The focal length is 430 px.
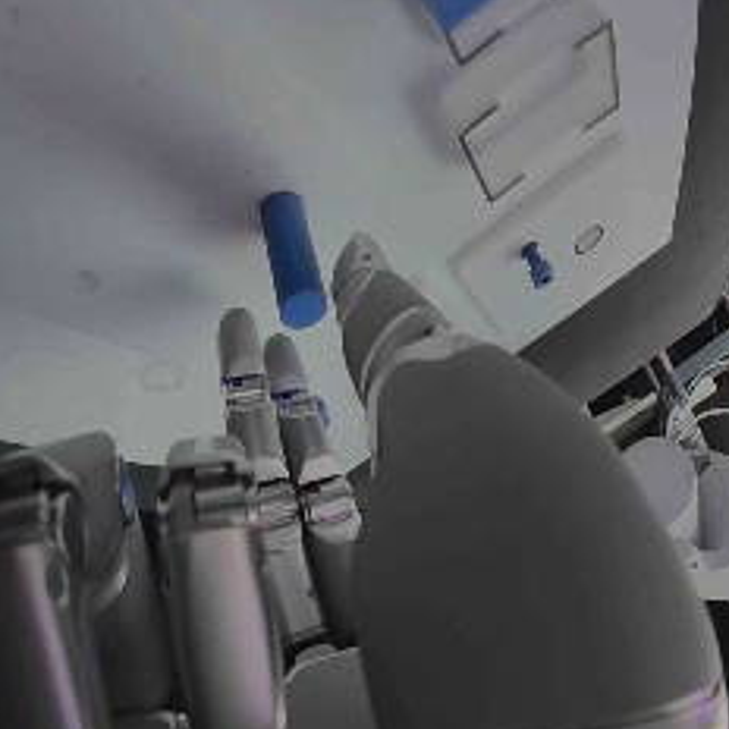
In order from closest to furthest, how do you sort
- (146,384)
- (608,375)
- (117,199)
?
1. (117,199)
2. (146,384)
3. (608,375)

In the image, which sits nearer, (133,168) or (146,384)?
(133,168)

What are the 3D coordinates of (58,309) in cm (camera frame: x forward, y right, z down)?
(15.4, -13.0, -2.0)

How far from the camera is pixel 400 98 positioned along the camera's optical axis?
142 mm

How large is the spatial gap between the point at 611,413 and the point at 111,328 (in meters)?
1.743

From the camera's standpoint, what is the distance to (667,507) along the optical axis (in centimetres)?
26.3

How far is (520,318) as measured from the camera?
29.6 cm

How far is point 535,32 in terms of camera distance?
123 mm

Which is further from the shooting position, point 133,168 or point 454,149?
point 454,149

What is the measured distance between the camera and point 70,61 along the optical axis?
94 millimetres

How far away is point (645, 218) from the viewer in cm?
25.1

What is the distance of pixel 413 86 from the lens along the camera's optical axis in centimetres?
13.9

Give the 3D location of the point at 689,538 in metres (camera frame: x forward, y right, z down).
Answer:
(0.271, 0.268, 0.114)

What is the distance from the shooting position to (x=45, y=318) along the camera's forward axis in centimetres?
15.4

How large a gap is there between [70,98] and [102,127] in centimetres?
1.3

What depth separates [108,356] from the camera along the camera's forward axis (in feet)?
0.608

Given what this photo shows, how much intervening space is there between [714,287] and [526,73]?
516 mm

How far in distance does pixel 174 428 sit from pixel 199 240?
0.413 ft

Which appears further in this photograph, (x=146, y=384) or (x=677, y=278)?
(x=677, y=278)

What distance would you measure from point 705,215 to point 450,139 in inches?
11.49

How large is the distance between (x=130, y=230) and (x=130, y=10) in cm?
6.8

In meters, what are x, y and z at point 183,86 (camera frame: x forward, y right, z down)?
(0.115, -0.056, -0.068)

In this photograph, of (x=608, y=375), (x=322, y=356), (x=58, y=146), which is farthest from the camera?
(x=608, y=375)
